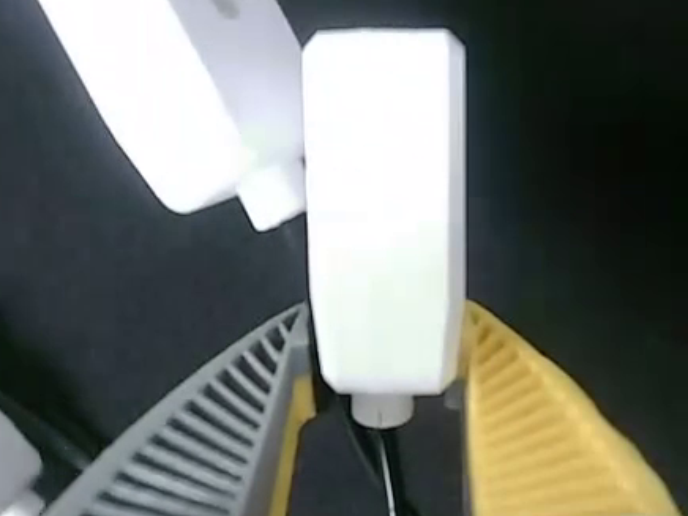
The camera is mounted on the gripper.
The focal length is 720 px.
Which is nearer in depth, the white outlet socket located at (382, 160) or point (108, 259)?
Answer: The white outlet socket located at (382, 160).
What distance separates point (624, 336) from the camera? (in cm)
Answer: 15.8 cm.
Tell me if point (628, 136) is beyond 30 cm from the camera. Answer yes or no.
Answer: No.
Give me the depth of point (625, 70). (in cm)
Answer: 15.3 cm.
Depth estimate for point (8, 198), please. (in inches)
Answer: 8.6 in.
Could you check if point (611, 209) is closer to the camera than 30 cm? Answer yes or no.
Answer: Yes.
